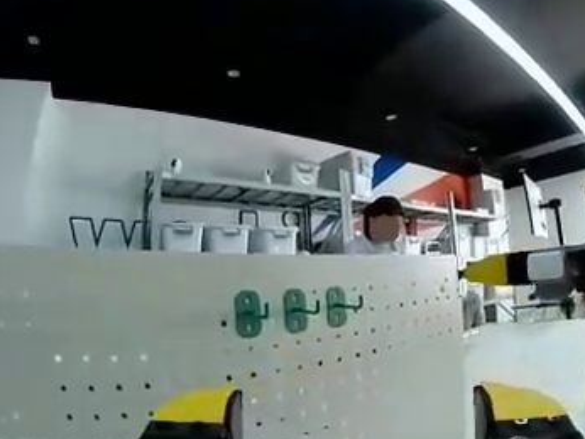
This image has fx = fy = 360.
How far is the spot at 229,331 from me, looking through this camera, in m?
0.312
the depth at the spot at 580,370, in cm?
71.2
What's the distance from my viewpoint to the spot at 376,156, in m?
4.241
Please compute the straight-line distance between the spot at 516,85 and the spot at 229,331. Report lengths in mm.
3749
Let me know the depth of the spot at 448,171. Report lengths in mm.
4773
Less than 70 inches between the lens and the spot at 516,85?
No
